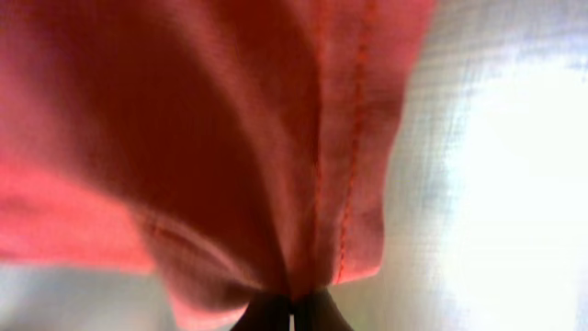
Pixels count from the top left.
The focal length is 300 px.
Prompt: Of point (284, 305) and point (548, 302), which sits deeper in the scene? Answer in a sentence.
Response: Between point (284, 305) and point (548, 302), the more distant from the lens is point (548, 302).

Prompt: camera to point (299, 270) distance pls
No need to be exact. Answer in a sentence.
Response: The scene depth at point (299, 270) is 0.08 m.

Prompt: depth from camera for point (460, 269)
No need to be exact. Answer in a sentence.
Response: The scene depth at point (460, 269) is 0.10 m.

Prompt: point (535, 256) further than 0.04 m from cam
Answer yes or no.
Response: yes

